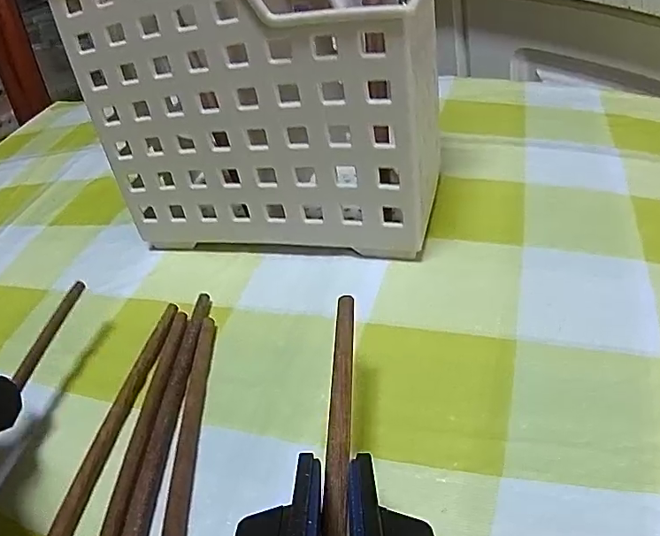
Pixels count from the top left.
### What's the camera's distance to the spot at pixel <349, 16>, in inches? Answer in a sentence.
I'd estimate 6.6 in.

### What's the camera's distance to the spot at pixel <178, 195>, in inches? Answer in a sentence.
I'd estimate 9.5 in.

### What's the camera's distance to the spot at pixel <438, 334>, in inches? Answer in a sentence.
I'd estimate 7.7 in.

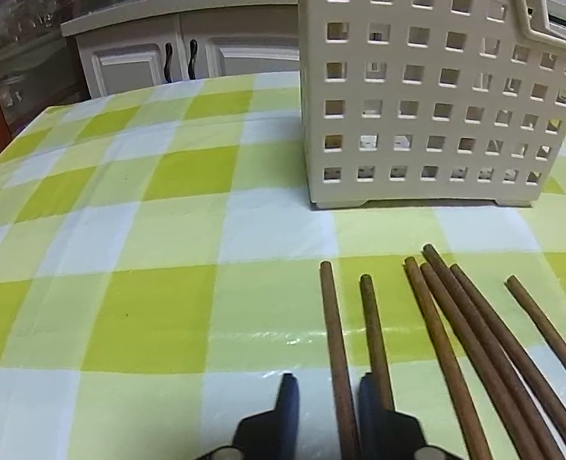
### What's the camera's distance to the spot at pixel <291, 164>, in inches? Answer in a sentence.
I'd estimate 9.4 in.

### What's the camera's distance to the spot at pixel <229, 400>, in inches? Answer in a sentence.
I'd estimate 4.9 in.

### What's the camera's distance to the spot at pixel <406, 48>, in inches? Answer in a sentence.
I'd estimate 5.6 in.

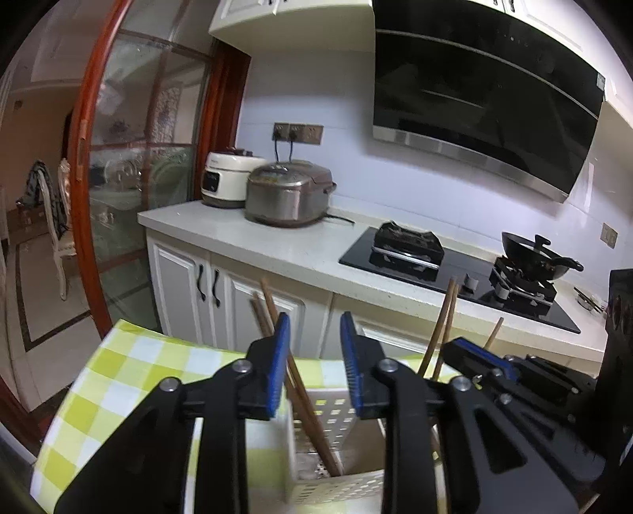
### What's the camera's distance to the spot at pixel <365, 89>, in inches? Answer in a sentence.
I'd estimate 33.9 in.

### What's the camera's distance to the spot at pixel <300, 256>, in inches? Answer in a sentence.
I'd estimate 23.4 in.

### What's the camera's distance to the spot at pixel <220, 314>, in inches? Answer in a sentence.
I'd estimate 29.1 in.

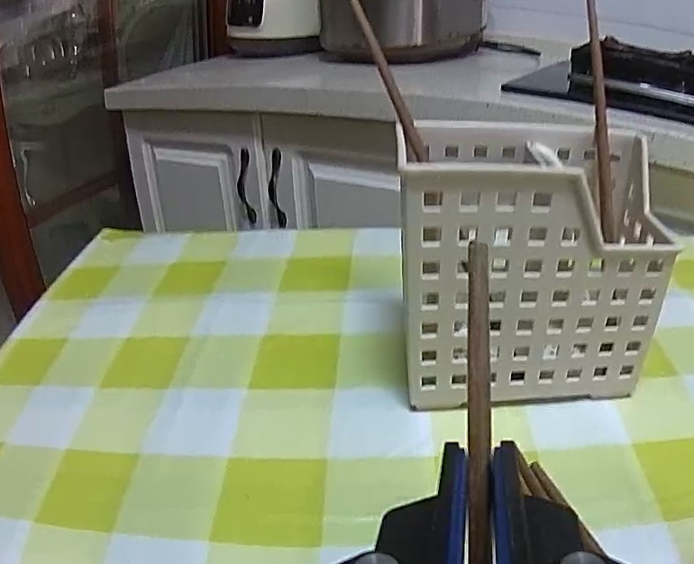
### What's the camera's distance to the spot at pixel <29, 372>, in inches? Answer in a sentence.
I'd estimate 14.9 in.

### What's the camera's distance to the spot at pixel <225, 506>, in inches? Answer in a sentence.
I'd estimate 10.5 in.

### What's the camera's distance to the spot at pixel <539, 390>, in inches? Answer in a sentence.
I'd estimate 11.9 in.

